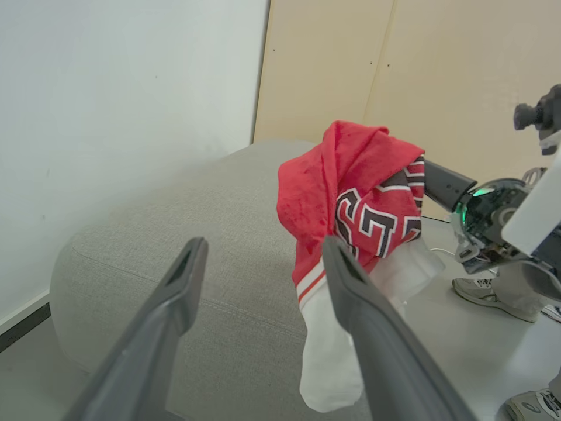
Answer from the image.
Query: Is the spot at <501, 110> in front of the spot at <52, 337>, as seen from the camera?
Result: No.
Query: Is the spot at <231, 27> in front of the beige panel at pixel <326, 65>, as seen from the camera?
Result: Yes.
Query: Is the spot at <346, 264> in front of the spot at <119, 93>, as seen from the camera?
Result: Yes.
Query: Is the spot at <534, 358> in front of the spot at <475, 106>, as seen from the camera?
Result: Yes.
